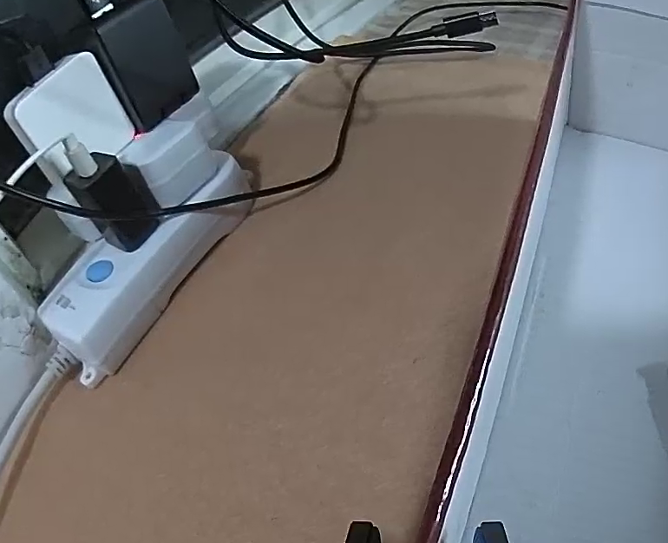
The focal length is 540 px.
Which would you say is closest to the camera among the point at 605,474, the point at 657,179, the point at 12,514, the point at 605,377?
the point at 605,474

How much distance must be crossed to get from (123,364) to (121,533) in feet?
0.26

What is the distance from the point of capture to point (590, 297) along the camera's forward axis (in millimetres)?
195

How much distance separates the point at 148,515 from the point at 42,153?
149 millimetres

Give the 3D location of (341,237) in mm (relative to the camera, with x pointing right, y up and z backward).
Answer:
(3, 16, -247)

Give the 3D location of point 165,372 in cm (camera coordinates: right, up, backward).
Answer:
(-7.4, -4.0, -22.1)

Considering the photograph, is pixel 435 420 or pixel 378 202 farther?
pixel 378 202

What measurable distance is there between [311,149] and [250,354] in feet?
0.44

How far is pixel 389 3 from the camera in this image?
17.09 inches

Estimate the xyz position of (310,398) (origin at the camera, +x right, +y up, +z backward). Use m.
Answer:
(-0.009, -0.047, -0.196)

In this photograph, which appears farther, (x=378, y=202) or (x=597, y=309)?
(x=378, y=202)

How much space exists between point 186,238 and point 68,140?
0.07 metres

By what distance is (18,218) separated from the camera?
10.66 inches

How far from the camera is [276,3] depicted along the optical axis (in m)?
0.41

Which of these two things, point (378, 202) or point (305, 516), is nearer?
point (305, 516)

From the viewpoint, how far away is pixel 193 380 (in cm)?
21.4

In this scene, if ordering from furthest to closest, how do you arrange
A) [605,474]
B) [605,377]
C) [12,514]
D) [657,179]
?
[657,179]
[12,514]
[605,377]
[605,474]

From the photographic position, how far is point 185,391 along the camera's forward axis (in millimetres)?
211

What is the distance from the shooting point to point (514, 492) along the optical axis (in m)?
0.15

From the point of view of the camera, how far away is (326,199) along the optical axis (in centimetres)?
26.8

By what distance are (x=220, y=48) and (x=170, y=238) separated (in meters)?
0.20

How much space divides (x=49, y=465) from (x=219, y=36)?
308 mm

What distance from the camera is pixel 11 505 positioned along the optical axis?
0.20 meters
